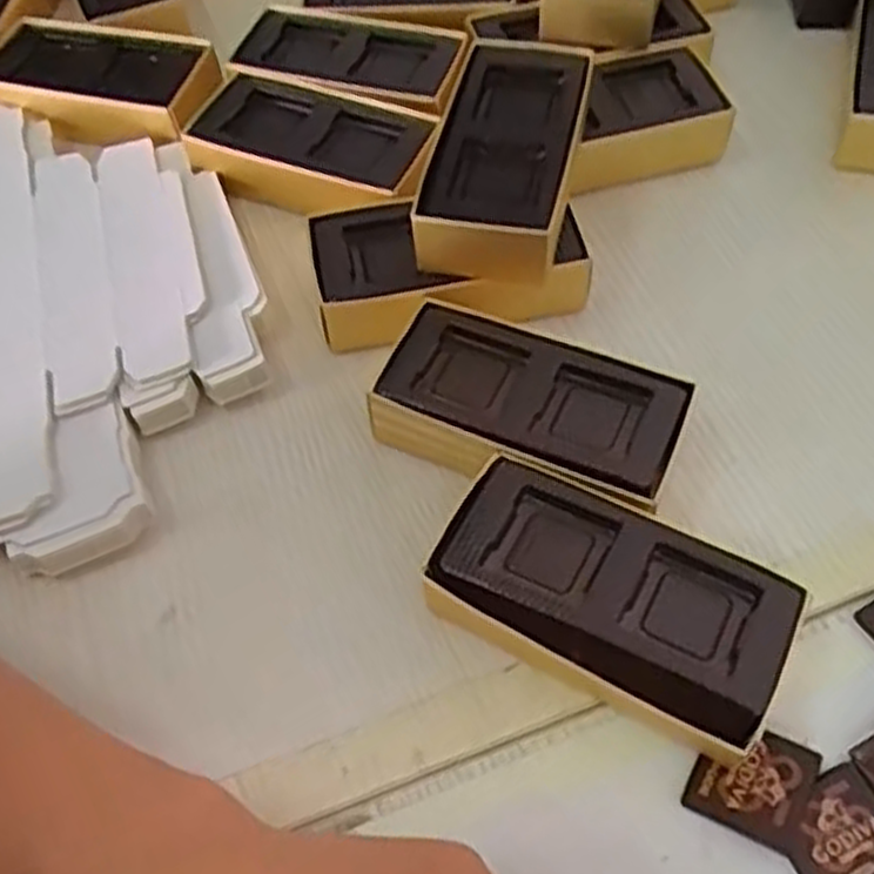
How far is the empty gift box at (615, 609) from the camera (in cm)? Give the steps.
Edge pixels: (450, 518), (780, 683)
True span ≈ 12.2 cm
Span in the image = √((780 - 450)² + (683 - 518)²) = 369 px
Focal length ≈ 940 px
Depth = focal length × true span / span in the image = 940 × 12.2 / 369 = 31.1 cm
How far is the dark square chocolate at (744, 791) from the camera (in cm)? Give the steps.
Edge pixels: (697, 757), (805, 805)
True span ≈ 3.7 cm
Span in the image = √((805 - 697)² + (805 - 757)²) = 118 px
Depth = focal length × true span / span in the image = 940 × 3.7 / 118 = 29.5 cm
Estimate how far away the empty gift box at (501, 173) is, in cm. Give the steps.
Edge pixels: (524, 41), (475, 278)
True span ≈ 10.2 cm
Span in the image = √((524 - 475)² + (278 - 41)²) = 242 px
Depth = focal length × true span / span in the image = 940 × 10.2 / 242 = 39.6 cm
